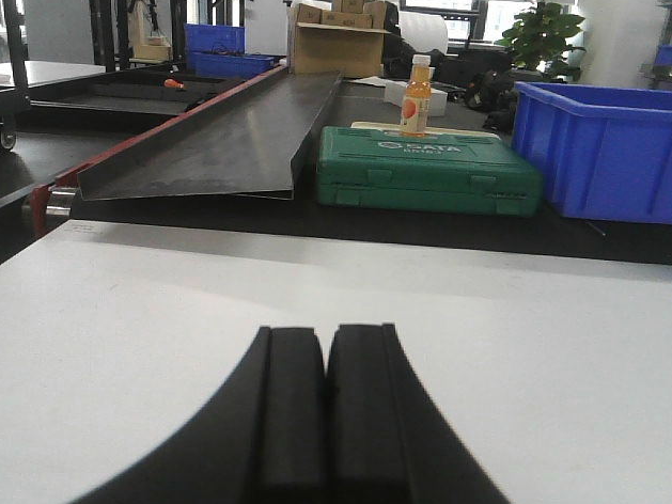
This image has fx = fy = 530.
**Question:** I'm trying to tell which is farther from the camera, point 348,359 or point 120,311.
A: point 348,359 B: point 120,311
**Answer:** B

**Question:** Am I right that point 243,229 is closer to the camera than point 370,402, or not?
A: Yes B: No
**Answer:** B

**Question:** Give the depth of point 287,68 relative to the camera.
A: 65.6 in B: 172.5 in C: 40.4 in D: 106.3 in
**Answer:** D

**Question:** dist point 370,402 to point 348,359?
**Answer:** 0.5 in

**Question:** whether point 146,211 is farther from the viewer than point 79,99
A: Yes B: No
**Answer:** B

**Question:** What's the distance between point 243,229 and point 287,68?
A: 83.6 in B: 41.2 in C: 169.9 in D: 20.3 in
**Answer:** A

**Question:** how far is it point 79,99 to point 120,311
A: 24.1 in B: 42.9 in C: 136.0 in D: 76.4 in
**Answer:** D

